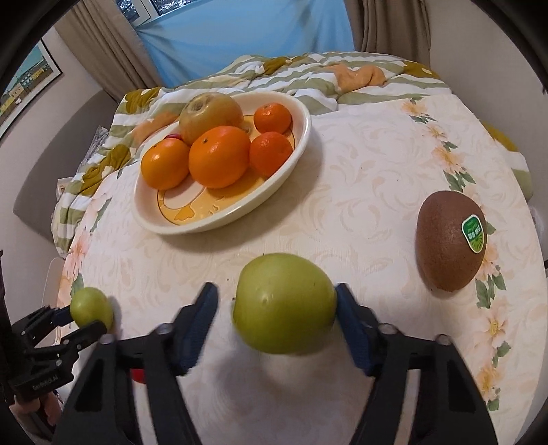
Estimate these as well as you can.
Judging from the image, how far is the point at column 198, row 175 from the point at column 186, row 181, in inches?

Approx. 2 inches.

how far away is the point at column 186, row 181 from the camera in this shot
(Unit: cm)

Approx. 21 centimetres.

